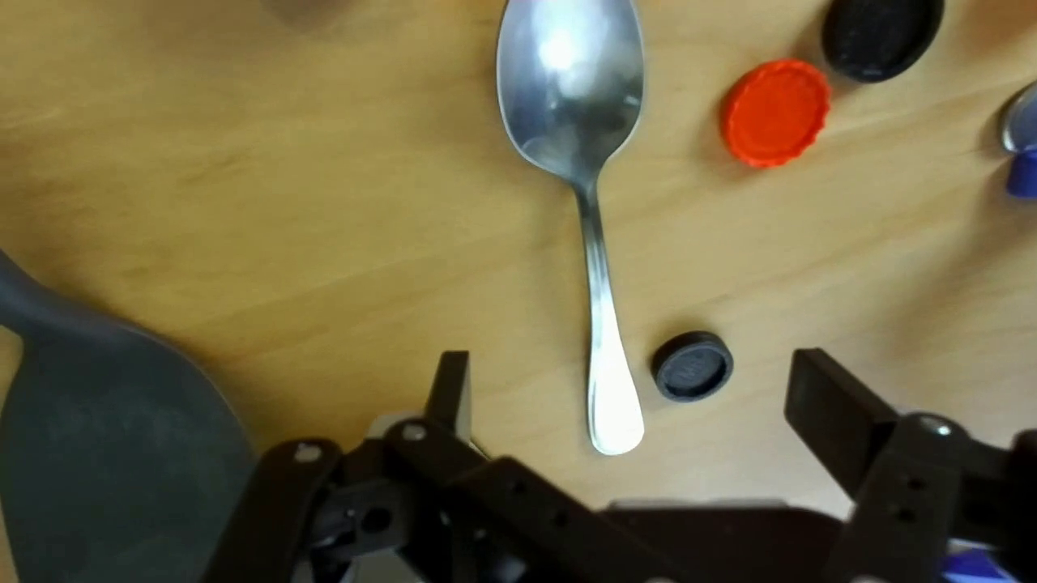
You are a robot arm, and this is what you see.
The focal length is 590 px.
Q1. In the real world, how wide is the black chip at [693, 367]?
A1. 31 mm

Q2. what depth is the orange-red chip at [776, 114] at
A2. It's 182 mm away.

Q3. Tell which is farther away: the silver spoon at [571, 97] or the dark spatula at [121, 453].
A3. The more distant is the dark spatula.

